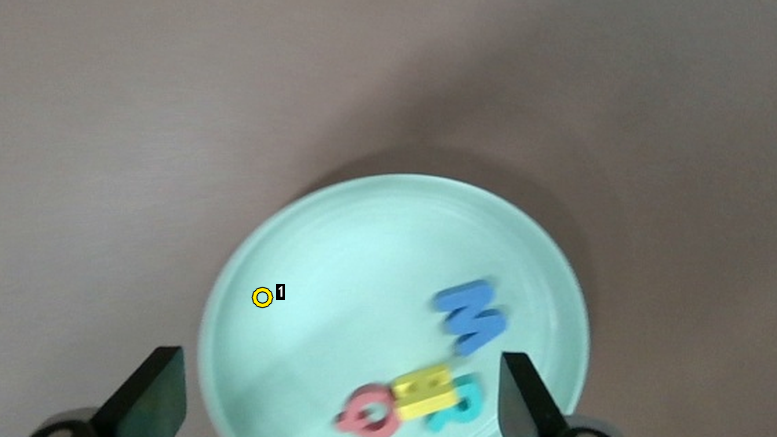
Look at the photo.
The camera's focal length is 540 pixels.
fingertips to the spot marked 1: 0.125m
